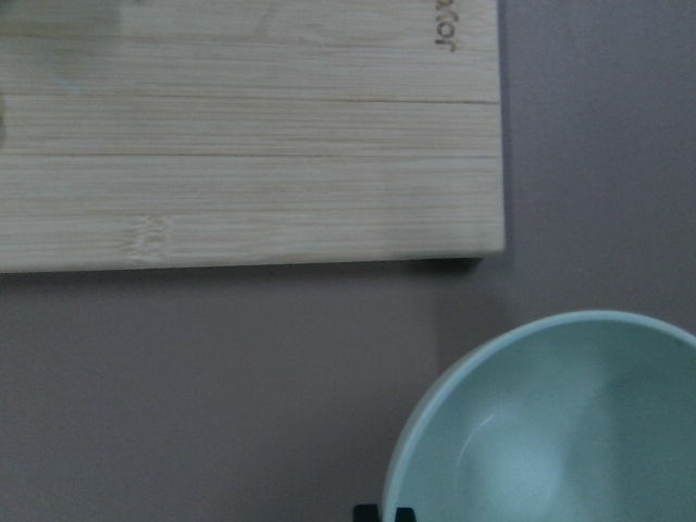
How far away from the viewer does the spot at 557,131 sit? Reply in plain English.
The camera is 9.2 inches from the spot at 557,131.
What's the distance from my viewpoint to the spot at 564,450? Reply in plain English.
Somewhere near 8.0 inches.
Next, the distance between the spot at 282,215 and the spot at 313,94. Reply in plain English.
About 2.0 inches.
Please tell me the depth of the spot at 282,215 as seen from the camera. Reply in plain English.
8.0 inches.
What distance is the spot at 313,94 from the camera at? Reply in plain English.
About 8.1 inches from the camera.
